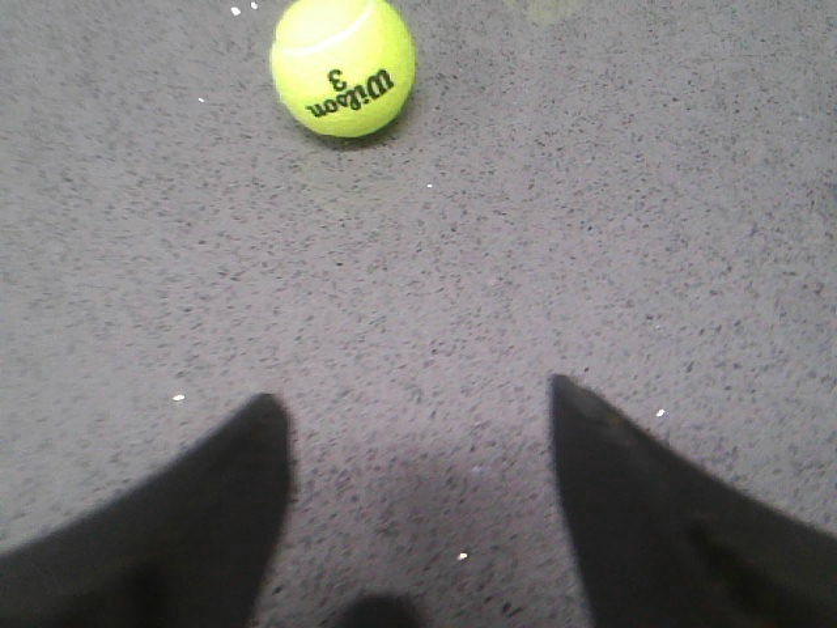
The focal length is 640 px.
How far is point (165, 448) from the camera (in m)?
0.249
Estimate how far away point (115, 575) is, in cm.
6.5
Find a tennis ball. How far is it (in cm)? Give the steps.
Location: (341, 52)
Edge pixels: (271, 68), (415, 68)
Size in the image = 415 - 271 = 144 px
True size ~ 6.7 cm
Depth = focal length * true size / size in the image = 640 * 6.7 / 144 = 29.8 cm
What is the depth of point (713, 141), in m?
0.325
